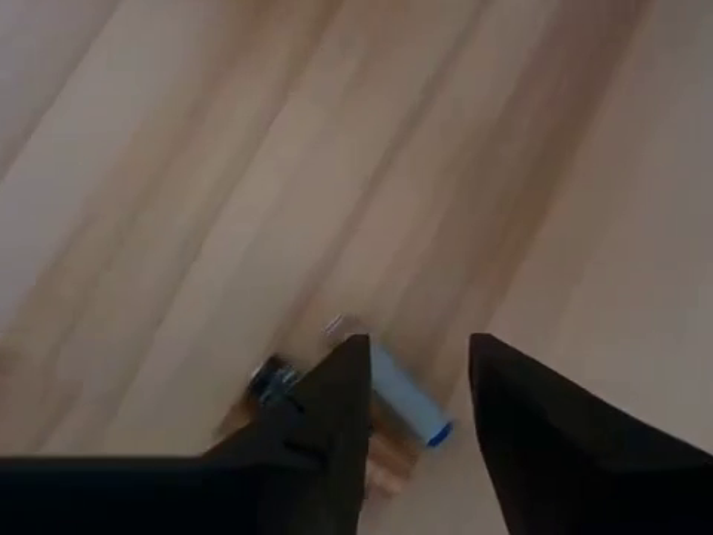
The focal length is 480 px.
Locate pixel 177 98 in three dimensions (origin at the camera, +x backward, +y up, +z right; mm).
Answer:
(-143, 49, -52)

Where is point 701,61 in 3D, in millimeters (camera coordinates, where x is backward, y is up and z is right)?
(-158, 70, 117)

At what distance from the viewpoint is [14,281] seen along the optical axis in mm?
133

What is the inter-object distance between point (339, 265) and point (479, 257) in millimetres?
42

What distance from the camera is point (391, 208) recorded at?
0.471 ft

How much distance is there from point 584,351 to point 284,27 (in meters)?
0.13

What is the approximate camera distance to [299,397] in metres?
0.07

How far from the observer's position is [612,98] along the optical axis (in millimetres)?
154

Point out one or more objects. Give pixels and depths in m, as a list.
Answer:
- small battery [403, 401]: 0.129 m

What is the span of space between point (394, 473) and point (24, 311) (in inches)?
4.29

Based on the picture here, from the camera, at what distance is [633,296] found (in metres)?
0.15

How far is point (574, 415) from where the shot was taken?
0.219 feet

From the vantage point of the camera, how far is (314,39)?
0.486 feet

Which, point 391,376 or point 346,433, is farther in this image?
point 391,376

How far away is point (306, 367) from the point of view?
136mm

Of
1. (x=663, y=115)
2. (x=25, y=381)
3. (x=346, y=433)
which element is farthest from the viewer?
(x=663, y=115)
